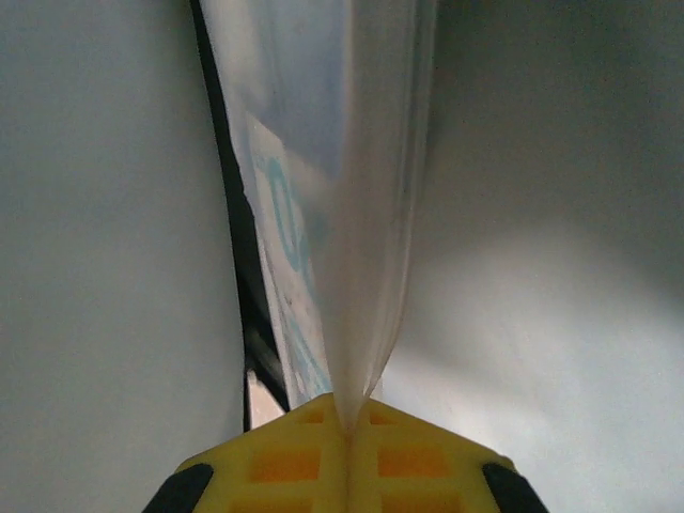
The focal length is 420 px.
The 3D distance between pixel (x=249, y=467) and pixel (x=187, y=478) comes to 9 mm.
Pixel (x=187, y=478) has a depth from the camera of 60 mm.
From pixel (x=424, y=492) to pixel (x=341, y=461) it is 14 mm.
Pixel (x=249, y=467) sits 66 mm from the camera.
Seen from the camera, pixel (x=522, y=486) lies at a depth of 60 mm.
